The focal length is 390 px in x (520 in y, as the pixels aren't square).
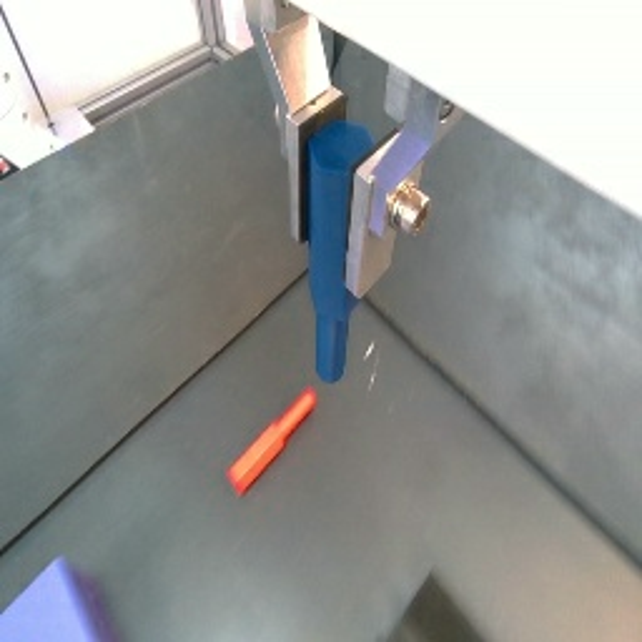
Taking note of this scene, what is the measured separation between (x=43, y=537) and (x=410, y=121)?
0.418 m

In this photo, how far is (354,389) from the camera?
430mm

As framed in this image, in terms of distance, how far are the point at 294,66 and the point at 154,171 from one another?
32.8 cm

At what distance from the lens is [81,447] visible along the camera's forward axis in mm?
376

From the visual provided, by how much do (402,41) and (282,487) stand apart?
346mm

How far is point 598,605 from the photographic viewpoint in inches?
12.98

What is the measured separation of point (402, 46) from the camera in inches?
3.03

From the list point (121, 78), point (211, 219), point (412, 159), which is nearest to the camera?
point (412, 159)

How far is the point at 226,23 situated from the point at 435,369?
749 mm

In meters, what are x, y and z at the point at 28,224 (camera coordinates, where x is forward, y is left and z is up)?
(0.350, 0.256, 0.067)

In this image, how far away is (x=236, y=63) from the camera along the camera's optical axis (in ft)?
1.471

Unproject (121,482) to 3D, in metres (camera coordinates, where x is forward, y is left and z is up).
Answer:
(0.382, 0.188, -0.117)

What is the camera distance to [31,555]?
0.350 metres

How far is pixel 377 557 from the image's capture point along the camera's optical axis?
0.349 metres

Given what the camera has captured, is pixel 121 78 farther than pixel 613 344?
Yes

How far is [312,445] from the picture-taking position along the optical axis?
1.310ft

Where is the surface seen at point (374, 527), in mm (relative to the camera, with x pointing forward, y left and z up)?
(361, -57, -141)

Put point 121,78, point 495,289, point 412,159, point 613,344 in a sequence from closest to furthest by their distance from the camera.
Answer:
point 412,159 < point 613,344 < point 495,289 < point 121,78

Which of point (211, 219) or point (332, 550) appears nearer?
point (332, 550)

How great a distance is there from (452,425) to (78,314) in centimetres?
38.1

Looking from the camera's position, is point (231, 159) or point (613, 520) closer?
point (613, 520)

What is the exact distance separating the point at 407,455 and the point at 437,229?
186 millimetres

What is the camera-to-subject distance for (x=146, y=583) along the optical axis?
340 millimetres
